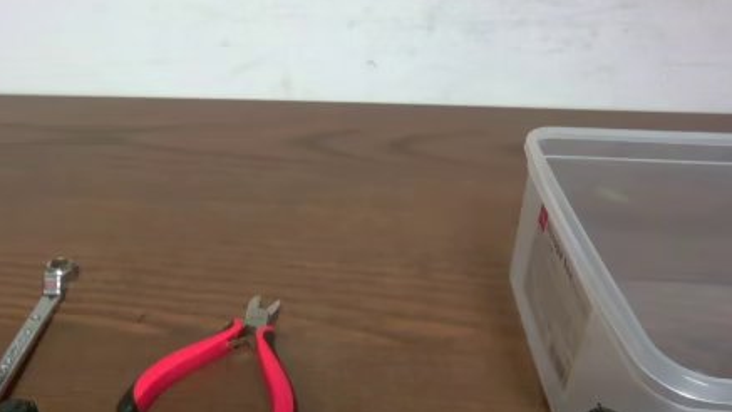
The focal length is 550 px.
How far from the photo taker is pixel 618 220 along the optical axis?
1.135 ft

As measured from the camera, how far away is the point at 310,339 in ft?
1.002

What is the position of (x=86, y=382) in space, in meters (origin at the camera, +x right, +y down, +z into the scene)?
(-0.146, 0.092, 0.265)

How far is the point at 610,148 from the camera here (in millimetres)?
315

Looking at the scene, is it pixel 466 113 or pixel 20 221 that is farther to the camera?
pixel 466 113

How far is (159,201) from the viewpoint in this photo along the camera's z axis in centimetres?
41.2

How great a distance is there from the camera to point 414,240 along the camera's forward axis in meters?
0.393

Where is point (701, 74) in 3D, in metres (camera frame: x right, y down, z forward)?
(0.325, -0.127, 0.573)

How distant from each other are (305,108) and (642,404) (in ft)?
1.487

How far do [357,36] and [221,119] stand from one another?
0.157m

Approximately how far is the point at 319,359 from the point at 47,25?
46.5 centimetres

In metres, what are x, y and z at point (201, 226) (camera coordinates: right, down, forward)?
(-0.120, 0.015, 0.388)

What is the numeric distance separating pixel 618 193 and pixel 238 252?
240mm

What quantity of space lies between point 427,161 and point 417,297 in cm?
18.2

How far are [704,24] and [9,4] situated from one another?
2.195ft

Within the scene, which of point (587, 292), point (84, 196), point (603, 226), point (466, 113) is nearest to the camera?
point (587, 292)

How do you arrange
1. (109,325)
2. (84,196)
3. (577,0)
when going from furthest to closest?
(577,0), (84,196), (109,325)

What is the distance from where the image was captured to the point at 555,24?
54.4cm

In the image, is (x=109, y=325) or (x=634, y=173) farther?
(x=634, y=173)

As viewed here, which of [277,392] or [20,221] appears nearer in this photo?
[277,392]

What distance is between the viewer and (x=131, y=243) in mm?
367

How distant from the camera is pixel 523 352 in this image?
0.310 metres

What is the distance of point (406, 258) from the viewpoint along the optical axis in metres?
0.375
